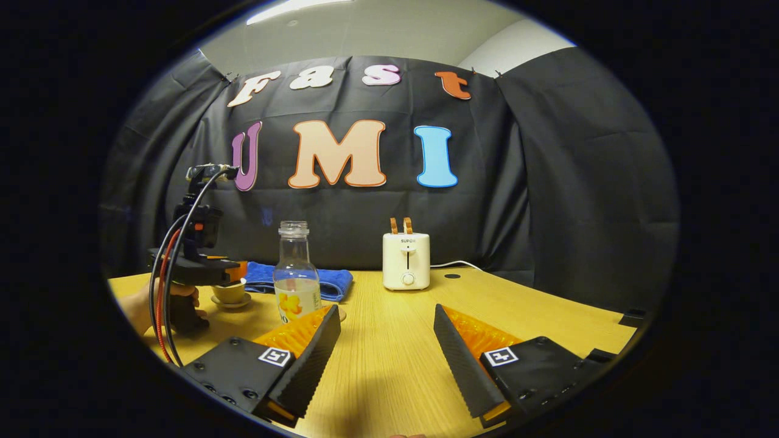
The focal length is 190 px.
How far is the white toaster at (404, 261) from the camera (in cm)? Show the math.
Actual size ≈ 12.7 cm
Endpoints: (382, 261), (429, 261)
Size in the image = 429 − 382 = 47 px
Depth = focal length × actual size ÷ size in the image = 190 × 12.7 ÷ 47 = 51.3 cm
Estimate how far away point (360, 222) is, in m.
0.721
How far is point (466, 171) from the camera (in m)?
0.736
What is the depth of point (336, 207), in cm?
70.7
